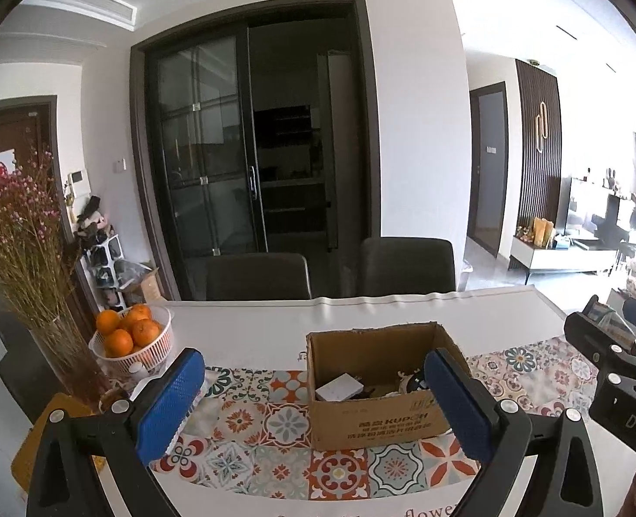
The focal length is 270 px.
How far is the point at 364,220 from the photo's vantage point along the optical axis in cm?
172.4

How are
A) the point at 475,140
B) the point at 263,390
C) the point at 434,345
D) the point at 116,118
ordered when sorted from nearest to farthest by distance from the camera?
the point at 434,345
the point at 263,390
the point at 116,118
the point at 475,140

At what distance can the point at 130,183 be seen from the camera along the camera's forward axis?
147.9 centimetres

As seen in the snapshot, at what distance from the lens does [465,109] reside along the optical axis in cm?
126.4

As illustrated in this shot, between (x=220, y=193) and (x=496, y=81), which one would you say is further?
(x=496, y=81)

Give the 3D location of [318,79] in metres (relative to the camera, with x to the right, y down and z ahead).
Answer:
(0.007, -1.180, 1.478)

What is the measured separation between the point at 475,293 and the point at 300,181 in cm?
289.4

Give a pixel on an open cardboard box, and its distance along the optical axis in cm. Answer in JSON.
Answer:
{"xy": [374, 418], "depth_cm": 31.4}

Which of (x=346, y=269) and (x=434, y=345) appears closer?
(x=434, y=345)

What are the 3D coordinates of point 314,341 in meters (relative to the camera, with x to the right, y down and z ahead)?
(-0.005, 0.140, 0.435)

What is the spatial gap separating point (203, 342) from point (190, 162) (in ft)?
4.49

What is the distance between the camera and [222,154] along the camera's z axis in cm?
153.8

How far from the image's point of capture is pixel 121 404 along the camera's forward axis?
0.06 meters

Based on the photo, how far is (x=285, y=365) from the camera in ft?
1.85

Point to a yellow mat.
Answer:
(30,457)

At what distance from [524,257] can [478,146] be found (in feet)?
6.15

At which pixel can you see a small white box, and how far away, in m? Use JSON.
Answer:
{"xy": [339, 388], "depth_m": 0.429}

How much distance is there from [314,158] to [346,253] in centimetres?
202.3

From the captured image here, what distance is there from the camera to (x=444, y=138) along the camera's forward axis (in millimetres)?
1348

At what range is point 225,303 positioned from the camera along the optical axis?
823mm

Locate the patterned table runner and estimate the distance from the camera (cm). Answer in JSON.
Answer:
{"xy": [274, 422], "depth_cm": 42.0}
